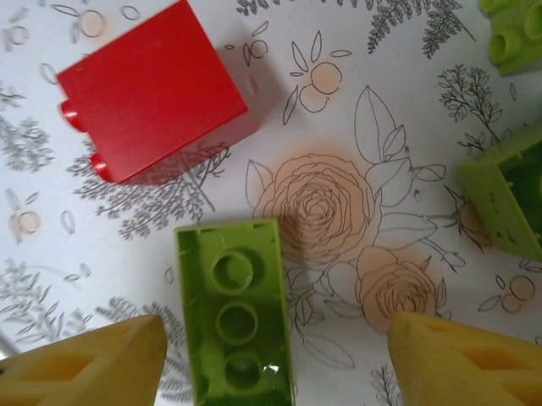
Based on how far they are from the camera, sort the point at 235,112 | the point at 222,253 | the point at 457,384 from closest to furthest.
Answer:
the point at 457,384 < the point at 235,112 < the point at 222,253

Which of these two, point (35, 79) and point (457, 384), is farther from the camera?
point (35, 79)

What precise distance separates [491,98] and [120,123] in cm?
11.5

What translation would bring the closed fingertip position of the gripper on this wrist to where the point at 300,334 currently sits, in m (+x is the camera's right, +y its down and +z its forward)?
(0.008, 0.010, 0.021)

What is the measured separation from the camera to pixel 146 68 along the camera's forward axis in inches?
3.18

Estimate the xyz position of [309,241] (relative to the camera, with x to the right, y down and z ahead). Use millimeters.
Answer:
(12, 13, 113)

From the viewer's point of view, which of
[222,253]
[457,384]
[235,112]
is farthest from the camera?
[222,253]

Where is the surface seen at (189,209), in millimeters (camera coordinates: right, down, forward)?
(-29, 2, 113)

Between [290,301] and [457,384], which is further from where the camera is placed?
[290,301]

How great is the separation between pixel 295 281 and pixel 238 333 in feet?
0.08

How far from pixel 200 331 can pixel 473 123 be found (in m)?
0.11

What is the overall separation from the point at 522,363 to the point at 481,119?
7.7cm

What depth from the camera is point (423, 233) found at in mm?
112

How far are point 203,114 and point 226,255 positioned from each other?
4.4 cm

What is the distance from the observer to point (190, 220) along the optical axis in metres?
0.11

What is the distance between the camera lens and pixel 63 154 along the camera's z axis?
114 mm

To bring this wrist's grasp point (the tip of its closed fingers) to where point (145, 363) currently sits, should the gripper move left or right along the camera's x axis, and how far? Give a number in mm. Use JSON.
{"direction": "left", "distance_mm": 32}

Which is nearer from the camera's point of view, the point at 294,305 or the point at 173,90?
the point at 173,90

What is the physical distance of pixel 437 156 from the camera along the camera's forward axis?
0.11 m

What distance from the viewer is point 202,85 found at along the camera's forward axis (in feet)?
0.27

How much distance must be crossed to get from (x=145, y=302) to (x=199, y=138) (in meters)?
0.07

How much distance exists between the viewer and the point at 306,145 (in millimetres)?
111

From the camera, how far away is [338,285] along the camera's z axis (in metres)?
0.11

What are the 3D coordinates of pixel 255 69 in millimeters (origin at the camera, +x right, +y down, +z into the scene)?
(-6, -45, 111)

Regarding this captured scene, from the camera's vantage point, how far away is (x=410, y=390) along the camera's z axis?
0.08 meters

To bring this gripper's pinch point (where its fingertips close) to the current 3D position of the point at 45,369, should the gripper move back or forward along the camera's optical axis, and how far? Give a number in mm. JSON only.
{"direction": "back", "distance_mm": 26}

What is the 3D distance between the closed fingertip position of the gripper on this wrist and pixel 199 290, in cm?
3.0
